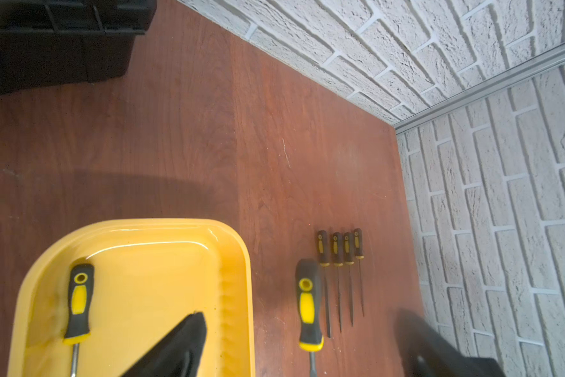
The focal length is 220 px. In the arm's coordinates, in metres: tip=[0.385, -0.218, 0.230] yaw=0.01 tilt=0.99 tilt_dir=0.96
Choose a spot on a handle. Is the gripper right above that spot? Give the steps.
Handle: at (81, 273)
Going straight down, the gripper lands at: (179, 286)
Gap right in the picture ≈ -0.084 m
Gap up in the picture ≈ 0.016 m
Picture right, in the arm's axes = (cos(yaw), sin(yaw)) = (cos(0.01), sin(0.01)) = (1.000, 0.010)
Picture up, in the arm's axes = (-sin(yaw), cos(yaw)) = (-0.010, 1.000)
Move = gap right × picture right + gap up × picture up = -0.084 × (1.000, 0.010) + 0.016 × (-0.010, 1.000) = (-0.084, 0.015) m
Goal = tip + move = (0.385, -0.218) + (-0.084, 0.015) = (0.301, -0.203) m
Distance to move = √((-0.084)² + 0.015²) = 0.085 m
Lined up (within 0.02 m)? 0.085 ≥ 0.02, so no
